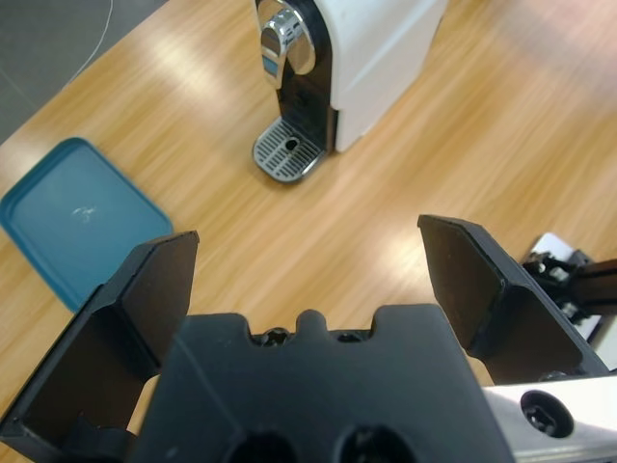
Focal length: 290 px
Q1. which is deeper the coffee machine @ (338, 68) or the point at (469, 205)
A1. point at (469, 205)

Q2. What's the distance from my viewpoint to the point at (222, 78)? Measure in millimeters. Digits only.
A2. 441

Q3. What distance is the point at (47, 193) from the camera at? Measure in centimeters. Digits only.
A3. 40.9

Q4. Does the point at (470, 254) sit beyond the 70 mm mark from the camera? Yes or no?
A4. yes

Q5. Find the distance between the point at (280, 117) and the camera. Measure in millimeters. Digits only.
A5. 393

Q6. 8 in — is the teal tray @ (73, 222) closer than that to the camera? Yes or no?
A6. no

